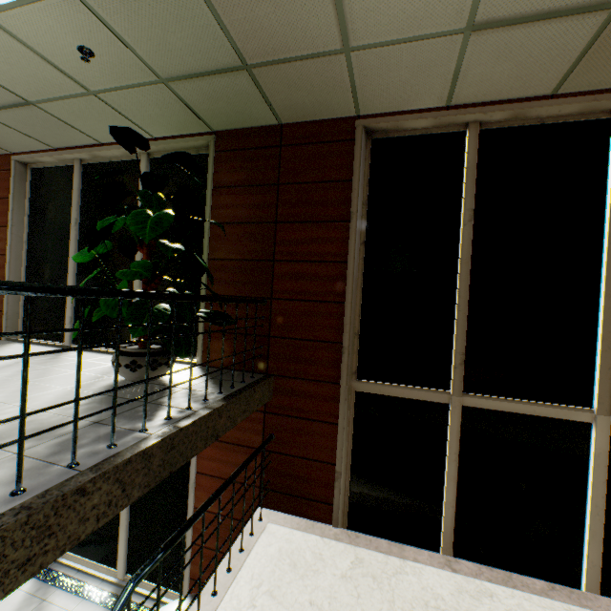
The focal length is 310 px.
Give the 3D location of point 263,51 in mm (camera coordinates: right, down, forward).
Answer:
(-396, -2370, 2846)

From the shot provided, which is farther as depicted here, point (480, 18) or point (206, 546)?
point (206, 546)

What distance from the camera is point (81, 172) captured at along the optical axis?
203 inches

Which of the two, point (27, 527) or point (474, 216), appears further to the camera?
point (474, 216)

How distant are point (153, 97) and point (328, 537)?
5580 mm

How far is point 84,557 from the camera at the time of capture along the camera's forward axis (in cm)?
507

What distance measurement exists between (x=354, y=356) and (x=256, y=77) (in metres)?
3.31

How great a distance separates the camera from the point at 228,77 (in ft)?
10.6

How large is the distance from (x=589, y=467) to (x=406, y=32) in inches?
180

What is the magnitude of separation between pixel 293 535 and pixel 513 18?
17.6ft

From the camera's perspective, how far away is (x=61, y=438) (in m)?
1.97

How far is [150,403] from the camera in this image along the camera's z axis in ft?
8.89

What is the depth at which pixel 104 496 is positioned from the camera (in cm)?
166

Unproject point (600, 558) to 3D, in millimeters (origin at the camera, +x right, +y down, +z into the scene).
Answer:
(3034, 2593, 3137)

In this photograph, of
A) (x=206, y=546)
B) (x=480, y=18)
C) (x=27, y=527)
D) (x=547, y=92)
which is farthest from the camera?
(x=206, y=546)

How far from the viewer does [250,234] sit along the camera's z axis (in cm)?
412

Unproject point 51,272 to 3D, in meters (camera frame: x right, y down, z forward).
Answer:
(-4.45, -0.58, 5.35)

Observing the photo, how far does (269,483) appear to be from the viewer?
4004 millimetres

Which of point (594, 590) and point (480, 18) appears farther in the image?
point (594, 590)

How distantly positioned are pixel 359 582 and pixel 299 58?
5.13m

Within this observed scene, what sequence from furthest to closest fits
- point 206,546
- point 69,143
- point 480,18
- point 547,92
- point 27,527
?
point 69,143
point 206,546
point 547,92
point 480,18
point 27,527

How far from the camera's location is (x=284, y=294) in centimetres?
398

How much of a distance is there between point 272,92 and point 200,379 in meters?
3.37
